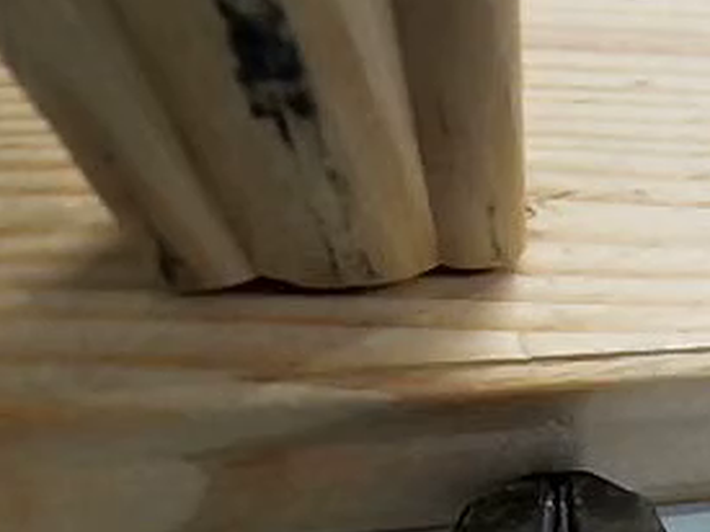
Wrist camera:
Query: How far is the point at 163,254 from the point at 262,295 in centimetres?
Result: around 1.0 cm
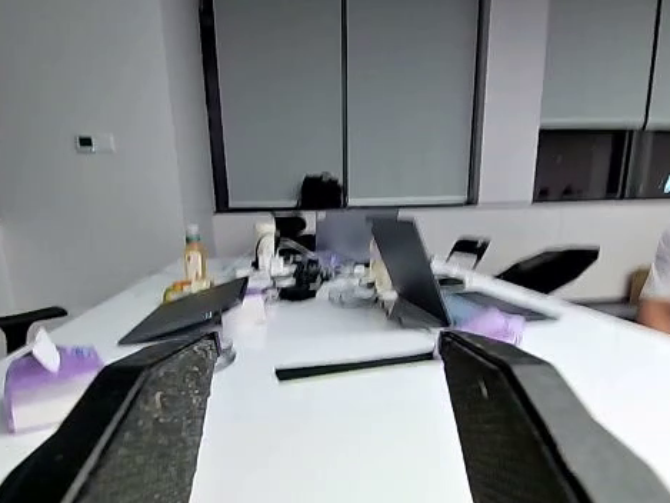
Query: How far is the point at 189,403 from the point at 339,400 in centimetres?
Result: around 48.1 cm
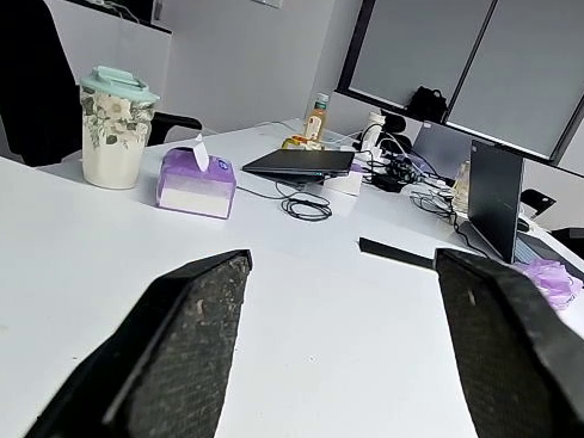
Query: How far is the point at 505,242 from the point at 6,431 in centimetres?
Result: around 84.2 cm
